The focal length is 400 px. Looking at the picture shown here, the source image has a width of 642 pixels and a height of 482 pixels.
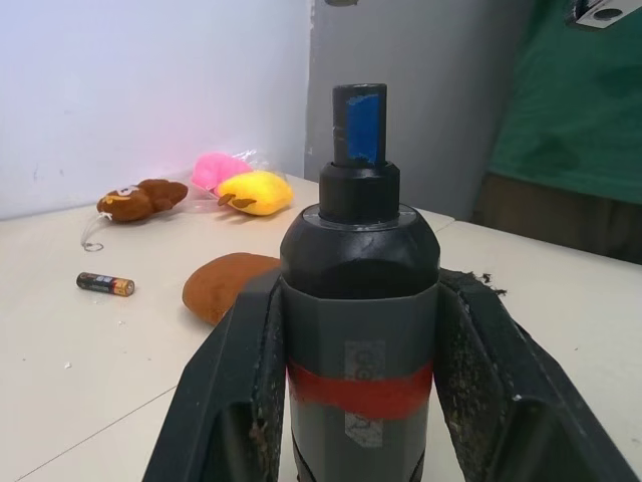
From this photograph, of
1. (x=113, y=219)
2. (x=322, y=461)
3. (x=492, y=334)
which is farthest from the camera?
(x=113, y=219)

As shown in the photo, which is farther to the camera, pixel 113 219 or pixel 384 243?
pixel 113 219

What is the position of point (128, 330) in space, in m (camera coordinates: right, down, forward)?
(-0.146, 0.067, 0.299)

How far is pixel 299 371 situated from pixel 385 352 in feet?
0.07

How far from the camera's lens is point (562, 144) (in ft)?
1.80

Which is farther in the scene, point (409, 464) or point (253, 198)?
point (253, 198)

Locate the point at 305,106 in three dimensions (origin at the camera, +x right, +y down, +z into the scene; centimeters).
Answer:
(-3.3, -28.7, 83.4)

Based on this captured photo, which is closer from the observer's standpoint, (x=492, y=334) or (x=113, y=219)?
(x=492, y=334)

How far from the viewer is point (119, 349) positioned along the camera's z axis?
0.28 m

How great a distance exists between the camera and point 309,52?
801mm

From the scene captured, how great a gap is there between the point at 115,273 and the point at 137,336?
11.6 centimetres

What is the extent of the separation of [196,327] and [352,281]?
0.26m

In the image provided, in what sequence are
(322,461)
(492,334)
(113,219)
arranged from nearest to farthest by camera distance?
(492,334) → (322,461) → (113,219)

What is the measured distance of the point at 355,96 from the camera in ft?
0.24

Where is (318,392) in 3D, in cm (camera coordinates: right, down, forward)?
(-0.1, 3.1, 8.2)

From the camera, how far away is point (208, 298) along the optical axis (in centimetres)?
29.2

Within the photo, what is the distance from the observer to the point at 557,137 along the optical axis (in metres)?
0.55

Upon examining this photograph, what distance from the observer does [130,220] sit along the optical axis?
0.50m

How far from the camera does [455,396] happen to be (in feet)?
0.25

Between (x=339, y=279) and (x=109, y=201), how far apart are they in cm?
49.9

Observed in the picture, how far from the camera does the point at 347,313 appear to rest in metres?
0.07

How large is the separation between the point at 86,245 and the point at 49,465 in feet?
0.96

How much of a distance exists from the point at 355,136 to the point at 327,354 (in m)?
0.04
